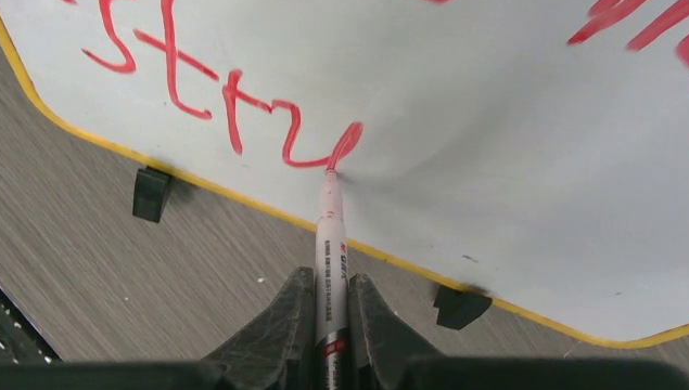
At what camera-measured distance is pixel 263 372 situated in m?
0.070

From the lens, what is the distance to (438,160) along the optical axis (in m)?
0.157

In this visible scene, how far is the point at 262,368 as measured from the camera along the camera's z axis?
2.84 inches

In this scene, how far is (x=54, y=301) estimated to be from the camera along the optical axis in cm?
26.1

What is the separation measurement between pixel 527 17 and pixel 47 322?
0.940ft

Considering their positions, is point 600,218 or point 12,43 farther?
point 12,43

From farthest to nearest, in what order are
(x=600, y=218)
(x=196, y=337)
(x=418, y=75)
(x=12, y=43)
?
(x=196, y=337) → (x=12, y=43) → (x=600, y=218) → (x=418, y=75)

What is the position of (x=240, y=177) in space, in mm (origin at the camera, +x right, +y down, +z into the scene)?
(-45, -7, 202)

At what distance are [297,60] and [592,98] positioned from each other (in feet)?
0.267

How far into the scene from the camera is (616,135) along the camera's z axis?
12.7 cm

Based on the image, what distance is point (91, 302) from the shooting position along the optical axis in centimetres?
26.0

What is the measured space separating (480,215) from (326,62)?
3.13 inches

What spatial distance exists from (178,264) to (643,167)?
0.717 ft

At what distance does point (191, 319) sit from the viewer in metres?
0.259

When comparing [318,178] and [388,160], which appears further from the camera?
[318,178]

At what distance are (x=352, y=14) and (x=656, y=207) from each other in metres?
0.108

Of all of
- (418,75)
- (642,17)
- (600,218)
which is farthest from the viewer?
(600,218)

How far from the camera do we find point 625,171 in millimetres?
136

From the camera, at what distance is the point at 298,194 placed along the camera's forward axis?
0.199 m

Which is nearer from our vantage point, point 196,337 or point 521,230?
point 521,230

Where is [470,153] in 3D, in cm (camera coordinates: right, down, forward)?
(4.0, -1.3, 15.0)

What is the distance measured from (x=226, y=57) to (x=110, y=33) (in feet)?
0.139

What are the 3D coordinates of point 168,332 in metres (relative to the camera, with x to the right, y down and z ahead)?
(-0.100, 0.078, 0.261)
